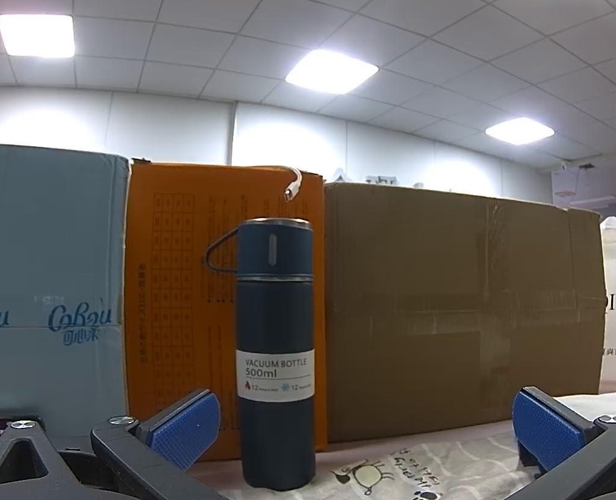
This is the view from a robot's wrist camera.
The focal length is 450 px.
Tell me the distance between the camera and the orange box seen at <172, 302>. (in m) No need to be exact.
Approximately 0.39 m
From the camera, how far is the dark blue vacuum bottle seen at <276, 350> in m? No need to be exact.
Approximately 0.34 m
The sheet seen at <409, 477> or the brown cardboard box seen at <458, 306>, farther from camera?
The brown cardboard box
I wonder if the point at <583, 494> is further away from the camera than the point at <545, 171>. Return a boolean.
False
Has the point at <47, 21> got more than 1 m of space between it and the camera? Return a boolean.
True
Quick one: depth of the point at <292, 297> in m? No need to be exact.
Approximately 0.35 m
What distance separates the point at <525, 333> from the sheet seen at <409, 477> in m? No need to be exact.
Approximately 0.27 m
